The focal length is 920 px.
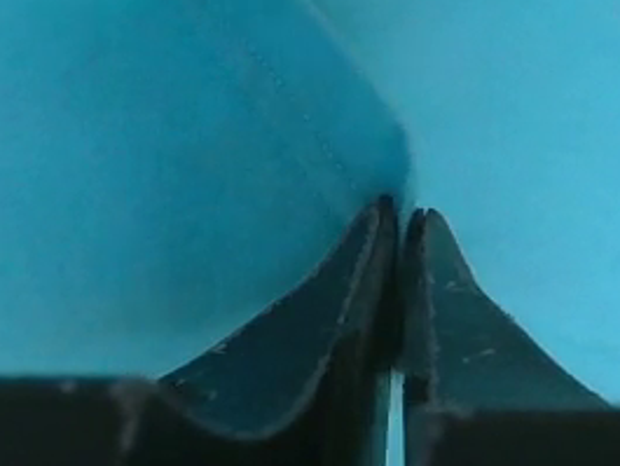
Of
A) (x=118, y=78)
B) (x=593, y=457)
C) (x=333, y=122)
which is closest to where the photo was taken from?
(x=593, y=457)

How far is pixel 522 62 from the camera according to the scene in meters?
0.215

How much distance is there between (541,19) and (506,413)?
0.635 ft

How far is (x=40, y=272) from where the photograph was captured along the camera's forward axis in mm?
183

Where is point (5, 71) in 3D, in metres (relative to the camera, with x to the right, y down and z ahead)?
(-0.052, -0.028, 0.164)

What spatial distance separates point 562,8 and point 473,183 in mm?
48

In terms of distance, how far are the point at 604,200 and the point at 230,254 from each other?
11.1 cm

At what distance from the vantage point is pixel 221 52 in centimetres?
17.9

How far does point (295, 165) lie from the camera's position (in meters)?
0.198

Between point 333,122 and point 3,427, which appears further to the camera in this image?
point 333,122

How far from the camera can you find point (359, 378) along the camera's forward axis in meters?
0.084

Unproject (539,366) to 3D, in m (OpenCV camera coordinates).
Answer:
(0.021, 0.012, 0.085)

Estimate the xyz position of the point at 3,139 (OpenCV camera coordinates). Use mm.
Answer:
(-53, -17, 169)

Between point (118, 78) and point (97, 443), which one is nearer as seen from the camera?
point (97, 443)

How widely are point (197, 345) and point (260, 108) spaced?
0.053m

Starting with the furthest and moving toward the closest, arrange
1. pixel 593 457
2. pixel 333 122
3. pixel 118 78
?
pixel 333 122 → pixel 118 78 → pixel 593 457

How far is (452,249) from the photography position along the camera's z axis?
123 mm

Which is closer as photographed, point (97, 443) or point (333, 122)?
point (97, 443)

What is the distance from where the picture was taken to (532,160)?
23.1 centimetres

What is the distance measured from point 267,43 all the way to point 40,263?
0.060m

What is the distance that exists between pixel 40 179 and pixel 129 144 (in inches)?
0.66

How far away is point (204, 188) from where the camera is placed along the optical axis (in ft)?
0.624

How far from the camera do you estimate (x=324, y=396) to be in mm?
78
